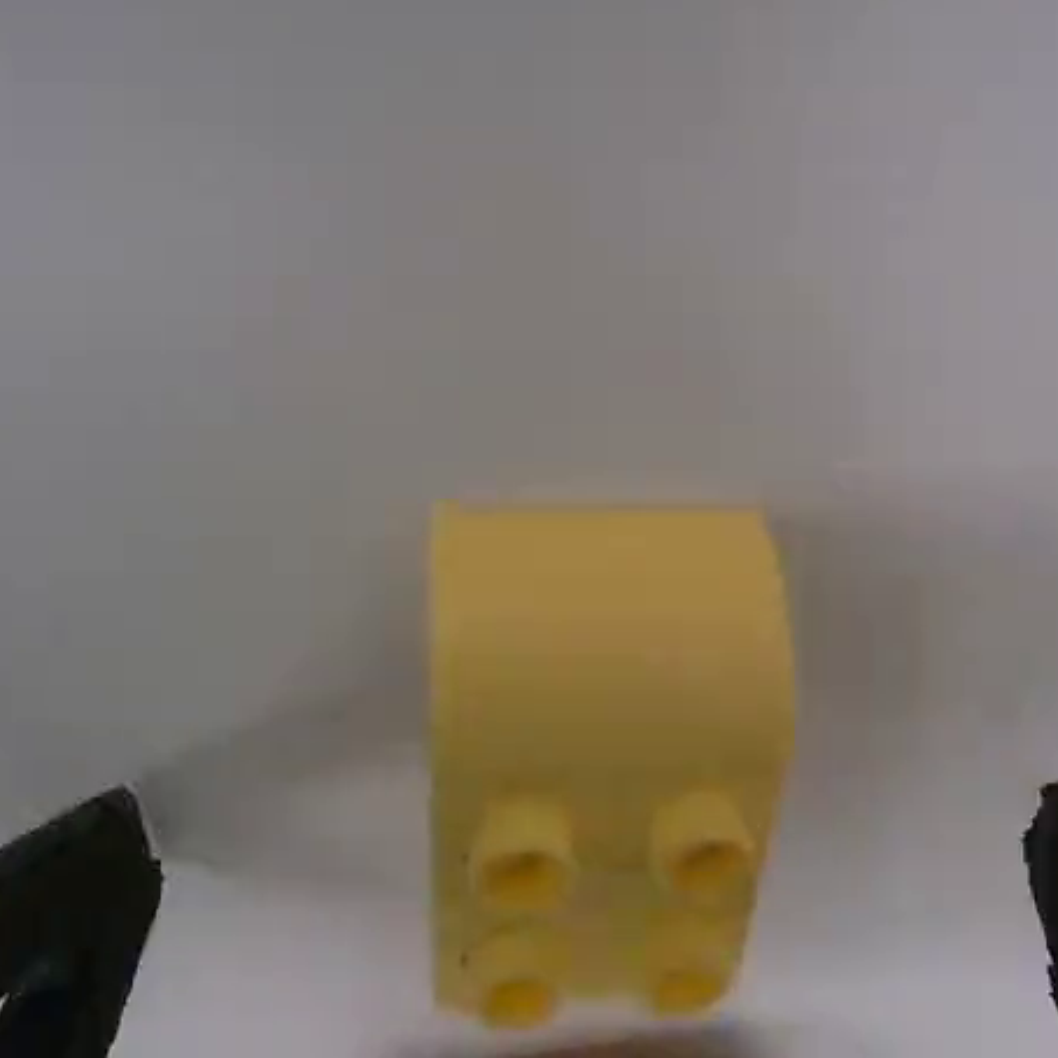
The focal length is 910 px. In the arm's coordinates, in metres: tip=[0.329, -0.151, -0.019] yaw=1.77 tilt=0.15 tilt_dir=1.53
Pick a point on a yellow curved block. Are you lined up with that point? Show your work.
Yellow curved block: at (616, 735)
Going straight down, the gripper lands at: (595, 837)
Error right in the image ≈ 0.000 m
Error up in the image ≈ 0.022 m
Image right, in the arm's axes = (cos(yaw), sin(yaw)) = (cos(1.77), sin(1.77)) = (-0.198, 0.980)
Image up, in the arm's axes = (-sin(yaw), cos(yaw)) = (-0.980, -0.198)
Move = error right × image right + error up × image up = 0.000 × (-0.198, 0.980) + 0.022 × (-0.980, -0.198) = (-0.022, -0.004) m
Goal = tip + move = (0.329, -0.151) + (-0.022, -0.004) = (0.307, -0.155) m
Length of the move = √((-0.022)² + (-0.004)²) = 0.022 m
Lined up (within 0.02 m)? 0.022 ≥ 0.02, so no
